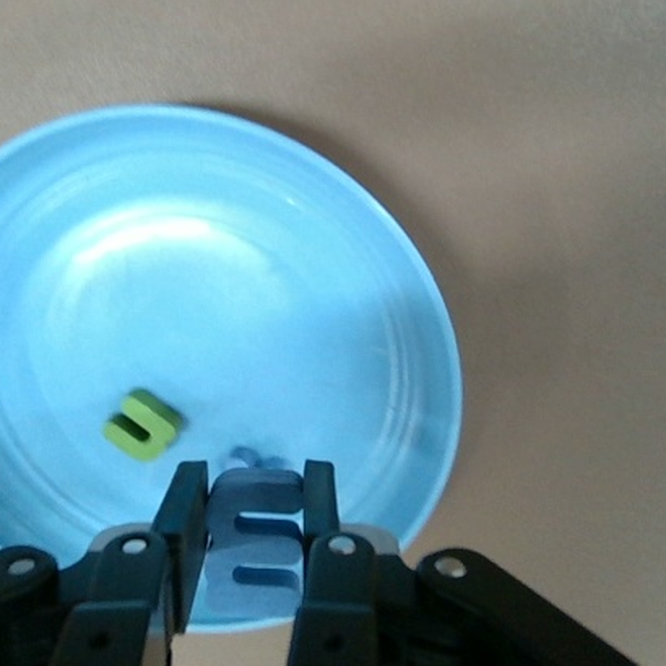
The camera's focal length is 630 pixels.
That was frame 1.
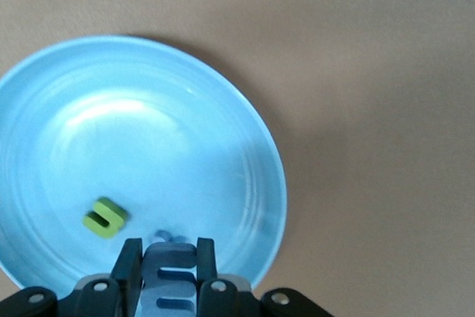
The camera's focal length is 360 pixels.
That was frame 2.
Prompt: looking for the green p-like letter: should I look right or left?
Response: left

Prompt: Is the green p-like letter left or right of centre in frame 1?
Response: left

